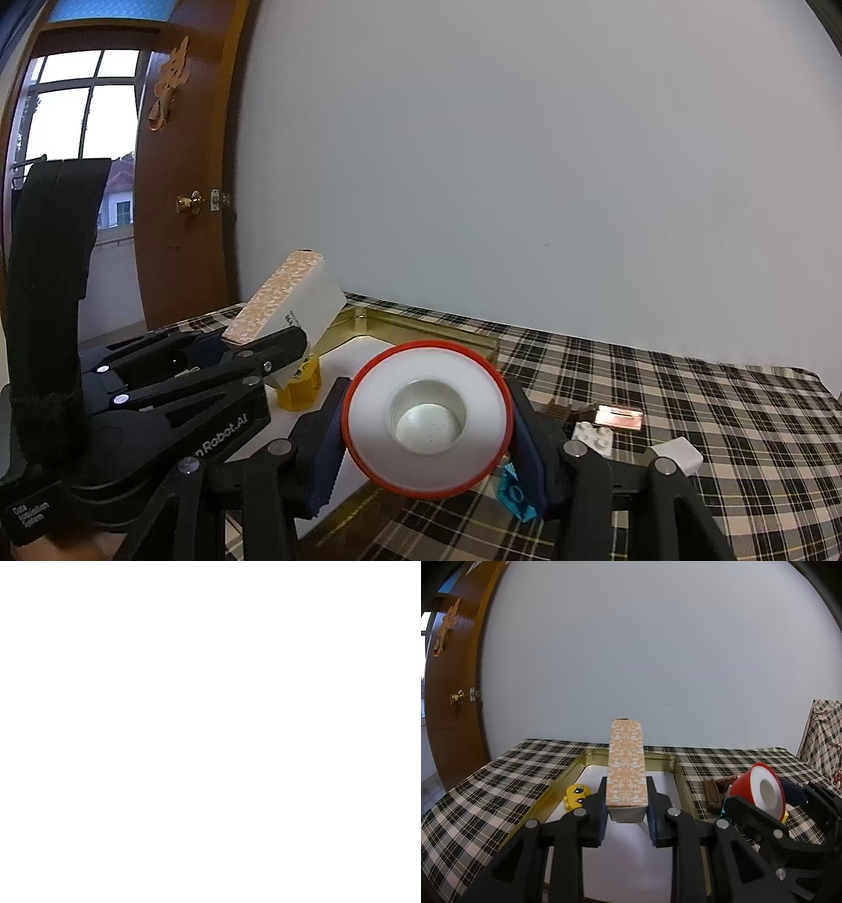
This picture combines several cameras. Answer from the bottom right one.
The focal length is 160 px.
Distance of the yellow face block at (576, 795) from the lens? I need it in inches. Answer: 8.2 in
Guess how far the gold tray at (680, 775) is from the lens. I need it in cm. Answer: 26.1 cm
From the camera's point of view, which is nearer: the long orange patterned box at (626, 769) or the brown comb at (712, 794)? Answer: the long orange patterned box
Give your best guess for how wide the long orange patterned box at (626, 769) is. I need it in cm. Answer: 2.4 cm
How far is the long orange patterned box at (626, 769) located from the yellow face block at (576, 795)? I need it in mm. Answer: 141 mm
